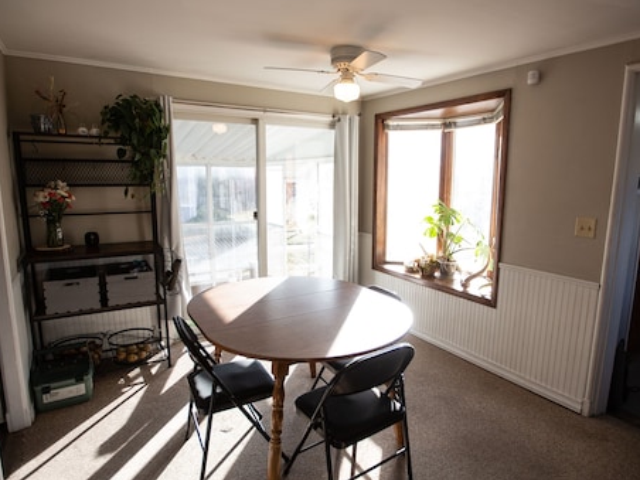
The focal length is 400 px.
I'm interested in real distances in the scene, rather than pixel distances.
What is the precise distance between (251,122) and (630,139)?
3.01 meters

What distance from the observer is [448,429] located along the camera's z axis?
8.02ft

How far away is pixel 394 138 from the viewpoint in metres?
4.16

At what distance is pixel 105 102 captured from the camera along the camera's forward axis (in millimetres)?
3273

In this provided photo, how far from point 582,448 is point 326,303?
1721 millimetres

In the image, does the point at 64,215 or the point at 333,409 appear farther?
the point at 64,215

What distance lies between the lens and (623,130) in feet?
7.41

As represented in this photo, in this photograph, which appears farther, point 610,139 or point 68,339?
point 68,339

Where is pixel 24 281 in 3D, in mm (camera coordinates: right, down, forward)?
(-2050, 289, 2984)

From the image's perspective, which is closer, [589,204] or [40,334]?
[589,204]

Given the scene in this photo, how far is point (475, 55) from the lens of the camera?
272 cm

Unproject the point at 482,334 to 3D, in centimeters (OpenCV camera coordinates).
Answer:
(134, 78, 324)

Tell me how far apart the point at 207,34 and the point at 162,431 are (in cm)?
240

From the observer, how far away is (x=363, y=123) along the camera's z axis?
4.33 m

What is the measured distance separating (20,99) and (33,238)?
993 millimetres

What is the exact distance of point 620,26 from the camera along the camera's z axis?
2091mm

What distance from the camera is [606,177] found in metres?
2.36

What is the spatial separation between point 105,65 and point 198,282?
193 centimetres

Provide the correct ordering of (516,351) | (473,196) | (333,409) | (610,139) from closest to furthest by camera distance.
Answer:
(333,409), (610,139), (516,351), (473,196)

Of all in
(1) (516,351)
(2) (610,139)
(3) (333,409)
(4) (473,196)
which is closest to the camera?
(3) (333,409)

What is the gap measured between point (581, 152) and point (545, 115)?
14.3 inches

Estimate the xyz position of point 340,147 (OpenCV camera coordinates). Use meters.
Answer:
(0.23, -0.95, 4.20)

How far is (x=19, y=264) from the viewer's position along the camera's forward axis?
2852mm
